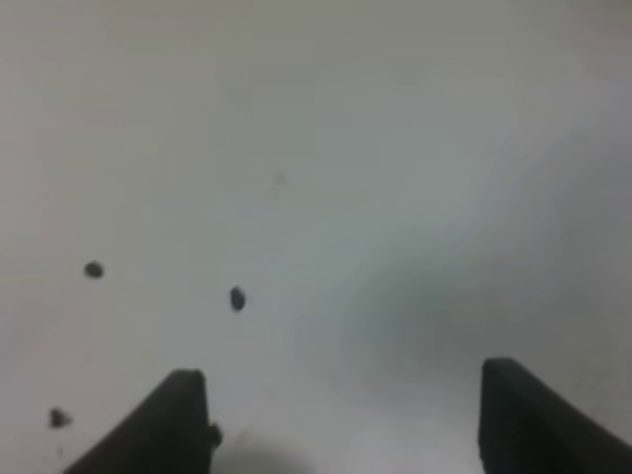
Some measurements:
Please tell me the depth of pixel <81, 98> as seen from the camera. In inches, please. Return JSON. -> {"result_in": 13.3}
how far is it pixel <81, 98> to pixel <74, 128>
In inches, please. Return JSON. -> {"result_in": 0.8}
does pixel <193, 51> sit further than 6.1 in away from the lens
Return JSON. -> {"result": true}
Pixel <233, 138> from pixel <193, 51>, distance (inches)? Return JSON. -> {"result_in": 2.5}
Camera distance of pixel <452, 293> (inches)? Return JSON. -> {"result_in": 10.9}
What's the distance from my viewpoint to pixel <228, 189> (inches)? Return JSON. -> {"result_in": 12.1}
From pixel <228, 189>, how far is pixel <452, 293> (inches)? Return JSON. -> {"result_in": 4.8}
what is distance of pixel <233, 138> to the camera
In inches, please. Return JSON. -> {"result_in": 12.6}
